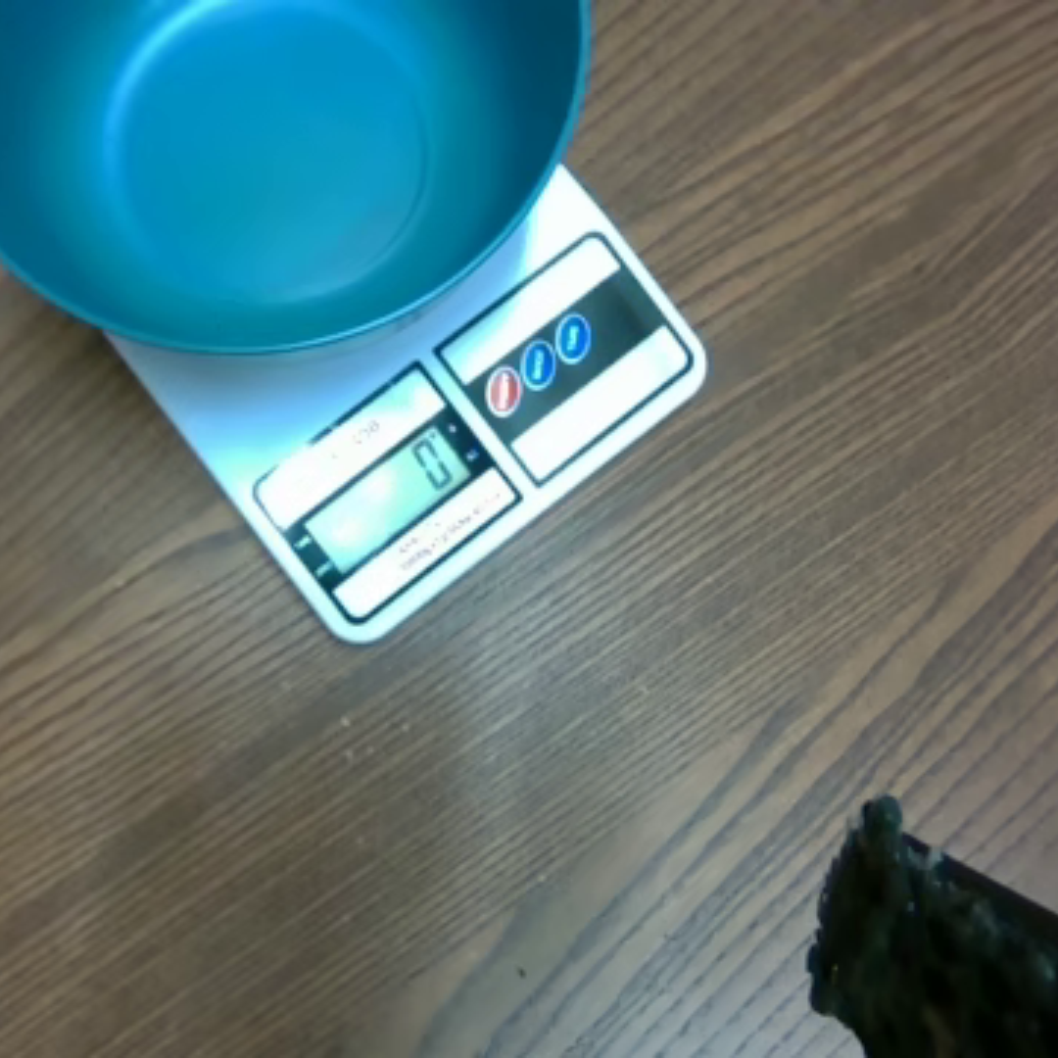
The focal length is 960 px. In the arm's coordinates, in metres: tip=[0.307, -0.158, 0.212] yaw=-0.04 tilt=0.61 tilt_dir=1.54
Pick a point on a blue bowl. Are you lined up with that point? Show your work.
Blue bowl: pixel (239, 166)
Where the gripper would land if it went straight down: (389, 739)
Offset right in the picture ≈ -0.049 m
Offset up in the picture ≈ 0.177 m
Picture right, in the arm's axes = (cos(yaw), sin(yaw)) = (cos(-0.04), sin(-0.04)) = (0.999, -0.040)
Picture up, in the arm's axes = (-sin(yaw), cos(yaw)) = (0.040, 0.999)
Move = offset right * picture right + offset up * picture up = -0.049 * (0.999, -0.040) + 0.177 * (0.040, 0.999) = (-0.042, 0.179) m
New position = tip + move = (0.307, -0.158) + (-0.042, 0.179) = (0.265, 0.021) m
Length of the move = sqrt((-0.042)^2 + 0.179^2) = 0.184 m
Lined up (within 0.02 m)? 0.184 >= 0.02, so no
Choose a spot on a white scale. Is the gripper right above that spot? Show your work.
White scale: pixel (395, 442)
Where the gripper would land if it went straight down: (389, 739)
Offset right in the picture ≈ 0.000 m
Offset up in the picture ≈ 0.094 m
Picture right, in the arm's axes = (cos(yaw), sin(yaw)) = (cos(-0.04), sin(-0.04)) = (0.999, -0.040)
Picture up, in the arm's axes = (-sin(yaw), cos(yaw)) = (0.040, 0.999)
Move = offset right * picture right + offset up * picture up = 0.000 * (0.999, -0.040) + 0.094 * (0.040, 0.999) = (0.004, 0.094) m
New position = tip + move = (0.307, -0.158) + (0.004, 0.094) = (0.311, -0.064) m
Length of the move = sqrt(0.004^2 + 0.094^2) = 0.094 m
Lined up (within 0.02 m)? 0.094 >= 0.02, so no
